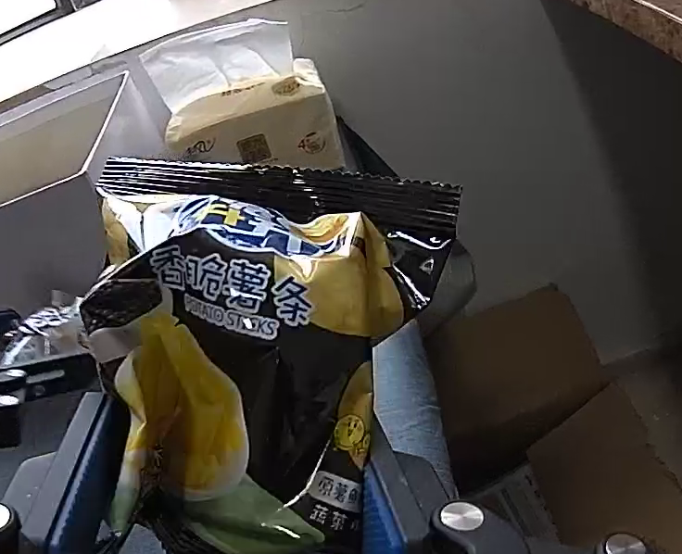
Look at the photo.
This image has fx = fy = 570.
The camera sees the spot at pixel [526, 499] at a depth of 73.3 cm.
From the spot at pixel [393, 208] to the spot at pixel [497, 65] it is 52.1 cm.
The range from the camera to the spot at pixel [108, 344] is 9.8 cm.
